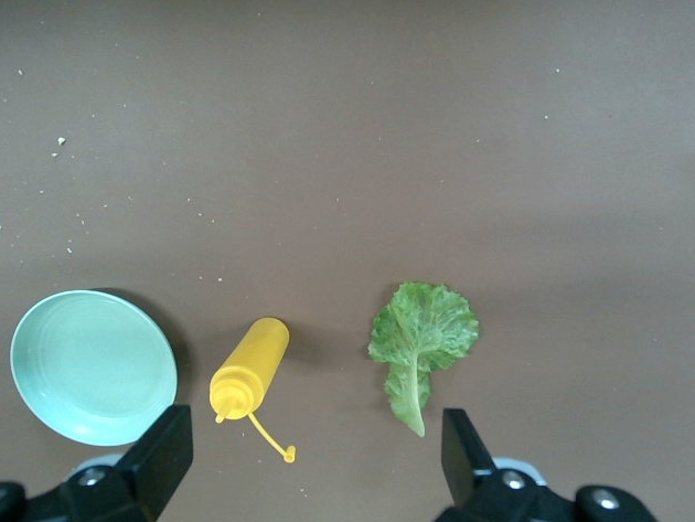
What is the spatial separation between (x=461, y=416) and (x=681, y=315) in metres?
0.48

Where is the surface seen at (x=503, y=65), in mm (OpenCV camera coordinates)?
(157, -196, 426)

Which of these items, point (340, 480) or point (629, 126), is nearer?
point (629, 126)

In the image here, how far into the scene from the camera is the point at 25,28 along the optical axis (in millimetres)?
442

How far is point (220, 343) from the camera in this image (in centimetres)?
50.8

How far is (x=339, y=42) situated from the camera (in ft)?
1.41

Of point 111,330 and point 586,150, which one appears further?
point 111,330

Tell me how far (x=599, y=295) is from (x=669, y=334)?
0.10m

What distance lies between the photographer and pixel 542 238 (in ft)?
1.52

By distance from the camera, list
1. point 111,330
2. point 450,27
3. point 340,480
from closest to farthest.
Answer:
point 450,27, point 111,330, point 340,480

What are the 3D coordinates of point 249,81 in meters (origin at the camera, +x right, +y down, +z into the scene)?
(-0.101, -0.186, 0.441)

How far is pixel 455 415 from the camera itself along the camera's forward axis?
13.8cm

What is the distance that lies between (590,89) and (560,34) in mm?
62

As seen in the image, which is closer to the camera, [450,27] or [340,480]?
[450,27]

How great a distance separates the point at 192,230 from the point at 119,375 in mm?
208

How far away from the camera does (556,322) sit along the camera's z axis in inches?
18.98

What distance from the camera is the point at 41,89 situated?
1.490ft

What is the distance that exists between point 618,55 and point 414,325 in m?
0.34

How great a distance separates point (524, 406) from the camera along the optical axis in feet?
1.66

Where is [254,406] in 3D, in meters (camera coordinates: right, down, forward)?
(-0.078, 0.122, 0.355)

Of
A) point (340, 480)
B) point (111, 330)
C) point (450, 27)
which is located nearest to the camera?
point (450, 27)

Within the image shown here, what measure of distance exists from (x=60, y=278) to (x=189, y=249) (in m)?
0.16

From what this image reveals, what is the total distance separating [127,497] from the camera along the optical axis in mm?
102
